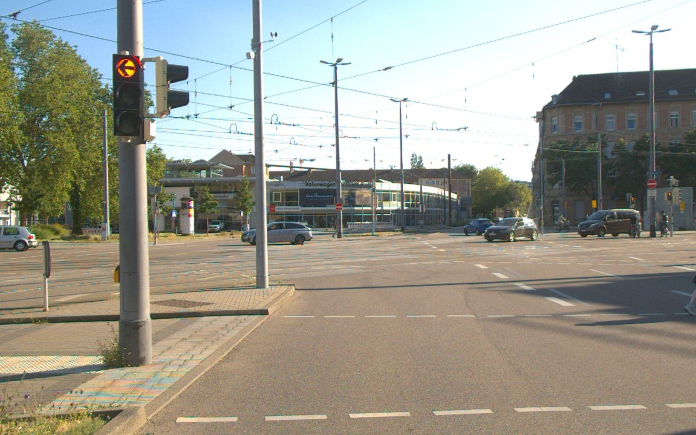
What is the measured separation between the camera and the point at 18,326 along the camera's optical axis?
428 inches

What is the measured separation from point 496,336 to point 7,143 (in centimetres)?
6019

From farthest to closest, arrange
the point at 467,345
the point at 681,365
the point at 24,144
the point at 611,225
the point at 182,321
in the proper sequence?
the point at 24,144 → the point at 611,225 → the point at 182,321 → the point at 467,345 → the point at 681,365

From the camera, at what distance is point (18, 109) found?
6116 centimetres

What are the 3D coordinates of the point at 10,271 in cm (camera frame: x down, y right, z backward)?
(178, -1172, -2426)

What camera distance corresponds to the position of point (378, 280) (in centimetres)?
1792

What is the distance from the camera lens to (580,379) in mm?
6797

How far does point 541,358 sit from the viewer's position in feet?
25.7

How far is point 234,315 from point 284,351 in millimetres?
3136

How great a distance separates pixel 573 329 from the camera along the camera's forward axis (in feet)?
33.4

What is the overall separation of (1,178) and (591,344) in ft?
208

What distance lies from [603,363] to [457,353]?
1644 mm

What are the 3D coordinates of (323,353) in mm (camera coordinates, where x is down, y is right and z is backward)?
(1542, -291, -8202)

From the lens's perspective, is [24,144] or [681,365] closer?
[681,365]

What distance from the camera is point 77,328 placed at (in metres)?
10.3

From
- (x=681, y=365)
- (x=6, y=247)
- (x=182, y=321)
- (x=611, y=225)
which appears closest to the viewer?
(x=681, y=365)

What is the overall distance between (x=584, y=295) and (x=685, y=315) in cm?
319

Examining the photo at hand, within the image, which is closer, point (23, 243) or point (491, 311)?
point (491, 311)

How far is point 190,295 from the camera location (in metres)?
13.5

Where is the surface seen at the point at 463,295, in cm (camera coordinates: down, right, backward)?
(160, 249, -1478)

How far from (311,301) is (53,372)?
6.67m

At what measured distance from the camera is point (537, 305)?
1316 cm
